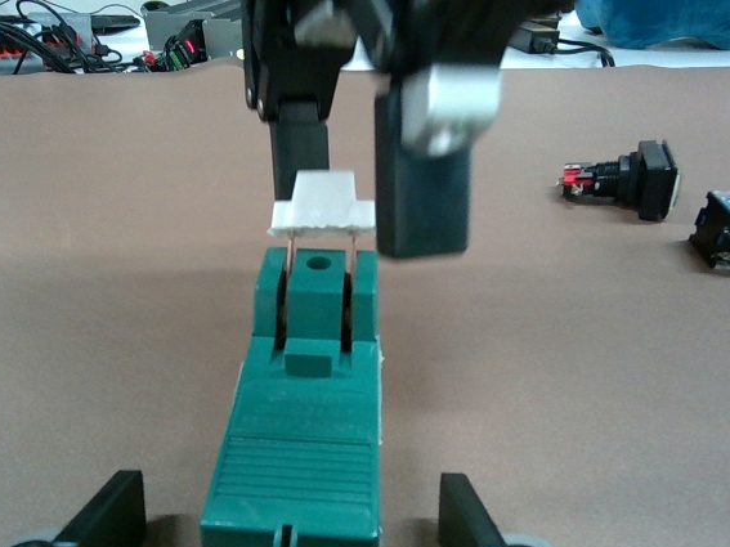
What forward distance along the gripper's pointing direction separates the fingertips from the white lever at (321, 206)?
about 3 centimeters

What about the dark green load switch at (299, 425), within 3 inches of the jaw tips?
yes

